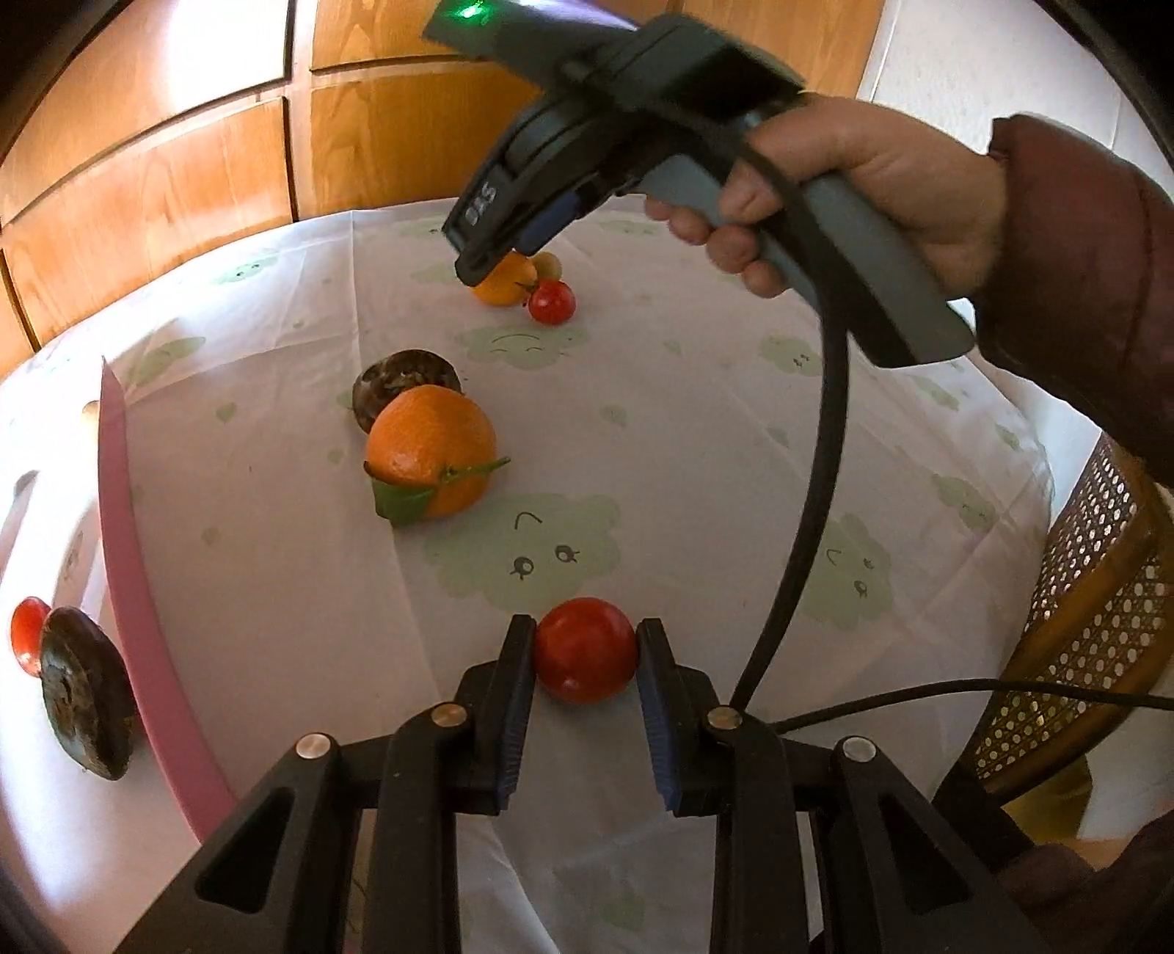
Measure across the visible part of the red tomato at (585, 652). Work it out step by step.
True span ≈ 2.8 cm
Edges: (585, 597), (585, 703)
Apparent span = 703 − 597 = 106 px
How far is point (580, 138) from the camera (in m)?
0.087
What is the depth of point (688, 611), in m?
0.140
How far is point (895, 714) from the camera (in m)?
0.125
